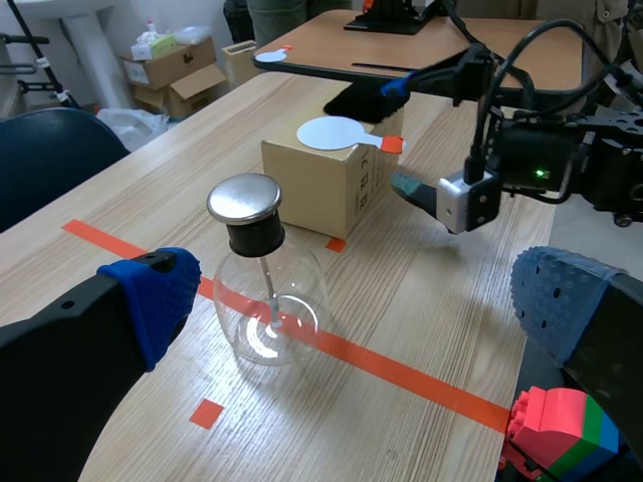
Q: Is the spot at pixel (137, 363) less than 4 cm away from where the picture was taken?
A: Nope
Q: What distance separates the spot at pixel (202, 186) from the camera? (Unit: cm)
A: Approx. 53.1 cm
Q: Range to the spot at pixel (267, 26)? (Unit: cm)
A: Approx. 121.2 cm
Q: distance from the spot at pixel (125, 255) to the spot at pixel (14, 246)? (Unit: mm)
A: Approx. 143 mm
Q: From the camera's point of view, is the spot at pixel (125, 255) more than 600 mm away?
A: Nope
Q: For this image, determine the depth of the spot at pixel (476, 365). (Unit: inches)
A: Approx. 12.8 in
